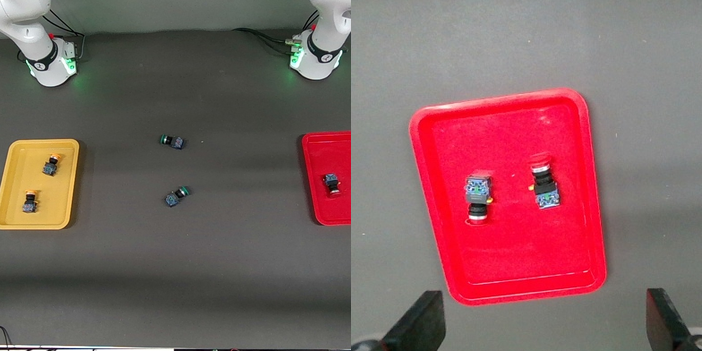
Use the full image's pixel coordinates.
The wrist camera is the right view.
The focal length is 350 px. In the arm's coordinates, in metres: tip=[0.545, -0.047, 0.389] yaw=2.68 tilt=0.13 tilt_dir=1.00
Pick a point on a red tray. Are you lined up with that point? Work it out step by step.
Red tray: pixel (512, 249)
Where the gripper would land: (565, 165)
Offset right in the image ≈ -0.092 m
Offset up in the image ≈ -0.144 m
Image right, in the arm's axes = (cos(yaw), sin(yaw)) = (cos(2.68), sin(2.68)) = (-0.895, 0.445)
Image up, in the arm's axes = (-sin(yaw), cos(yaw)) = (-0.445, -0.895)
Move = offset right · image right + offset up · image up = -0.092 · (-0.895, 0.445) + (-0.144) · (-0.445, -0.895) = (0.146, 0.088) m
New position = tip + move = (0.545, -0.047) + (0.146, 0.088) = (0.691, 0.041) m
Length of the move = √(0.146² + 0.088²) = 0.170 m
Lined up (within 0.02 m)? 0.170 ≥ 0.02, so no
